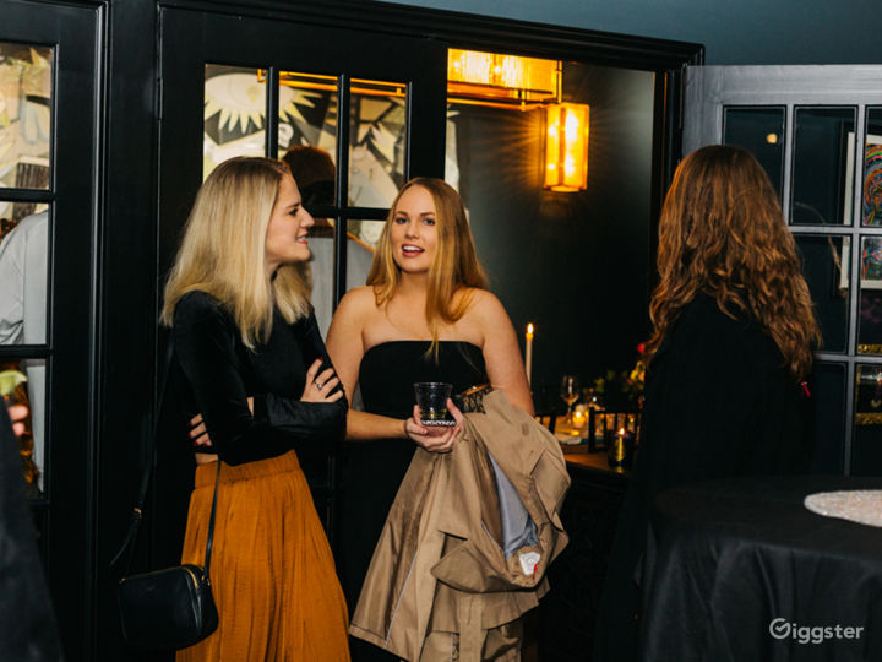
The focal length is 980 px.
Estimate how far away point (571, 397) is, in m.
4.953
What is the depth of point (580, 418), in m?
4.699
